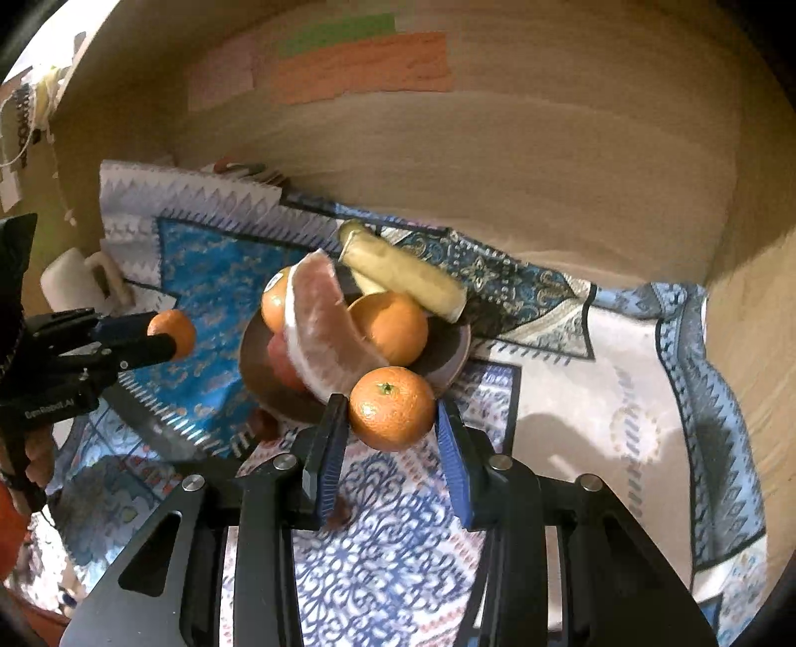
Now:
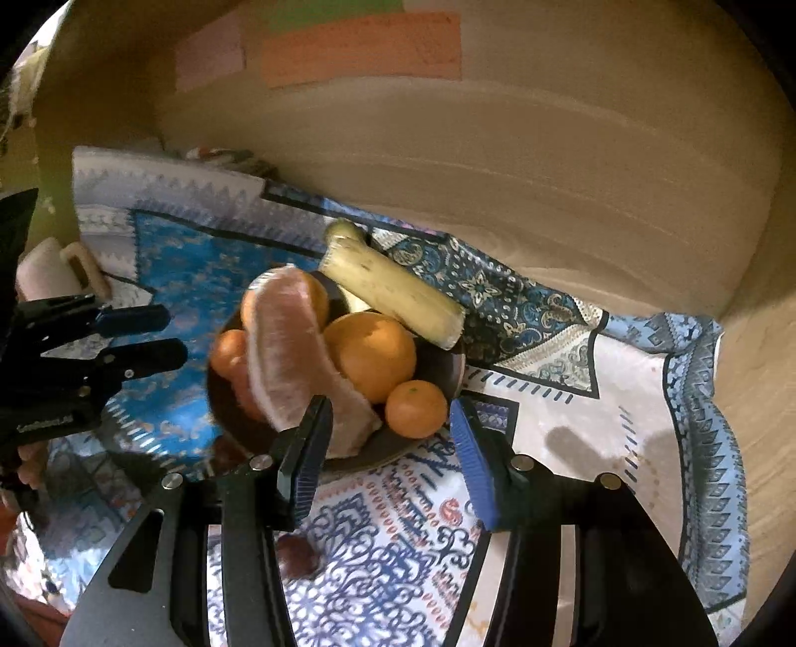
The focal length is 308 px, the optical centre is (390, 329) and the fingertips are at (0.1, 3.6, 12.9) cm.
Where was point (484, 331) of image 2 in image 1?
[486, 309]
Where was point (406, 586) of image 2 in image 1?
[434, 529]
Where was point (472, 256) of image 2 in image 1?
[471, 245]
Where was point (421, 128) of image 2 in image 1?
[418, 136]
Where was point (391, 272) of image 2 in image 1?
[402, 259]
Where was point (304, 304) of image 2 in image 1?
[332, 281]
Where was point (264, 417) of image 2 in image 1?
[301, 379]
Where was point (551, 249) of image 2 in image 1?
[541, 233]
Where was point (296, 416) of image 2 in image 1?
[330, 374]
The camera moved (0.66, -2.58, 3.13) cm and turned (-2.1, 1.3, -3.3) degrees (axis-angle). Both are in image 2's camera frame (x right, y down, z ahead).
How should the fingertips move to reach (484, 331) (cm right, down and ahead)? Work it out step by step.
In image 1: (486, 309)
Lens distortion: small
With the camera's turn undone = (486, 309) rotated by (2.1, -1.3, 3.3) degrees = (480, 303)
Disparity in y = 303 − 331 = -28 px
Pixels from centre = 303 − 329 = -26 px
Depth = (focal length × move down − pixels from centre × move ahead) ÷ disparity = (308 × (-2.58) − (-26) × 3.13) ÷ (-28) = (-794.64 − (-81.38)) ÷ (-28) = -713.26 ÷ (-28) = 25.5 cm
Right of the camera ≈ 8.0 cm
Down from the camera ≈ 0.1 cm
From the fingertips = (right, down, depth) − fingertips = (8.0, 0.1, 25.5) − (0.1, 3.6, 12.9) = (7.9, -3.5, 12.6) cm
Between the fingers? no
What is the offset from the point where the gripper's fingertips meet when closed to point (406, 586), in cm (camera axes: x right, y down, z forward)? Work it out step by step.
In image 1: (434, 529)
Lens distortion: too large to triangulate
Estimated depth ≈ 12.0 cm
Right of the camera ≈ 0.8 cm
Down from the camera ≈ 13.5 cm
From the fingertips = (right, down, depth) − fingertips = (0.8, 13.5, 12.0) − (0.1, 3.6, 12.9) = (0.7, 9.9, -0.9) cm
Between the fingers? no
